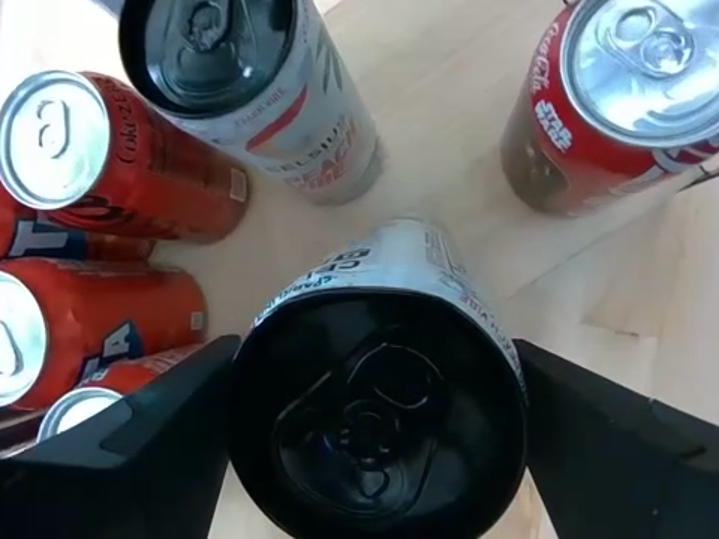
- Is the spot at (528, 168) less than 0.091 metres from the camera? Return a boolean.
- false
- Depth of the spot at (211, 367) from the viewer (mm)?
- 85 millimetres.
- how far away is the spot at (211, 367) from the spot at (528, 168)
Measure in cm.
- Looks like 16.5 centimetres.
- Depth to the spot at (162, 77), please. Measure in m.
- Its depth is about 0.135 metres.
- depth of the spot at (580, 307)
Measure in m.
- 0.301 metres from the camera.
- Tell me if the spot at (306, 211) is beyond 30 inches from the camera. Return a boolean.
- false
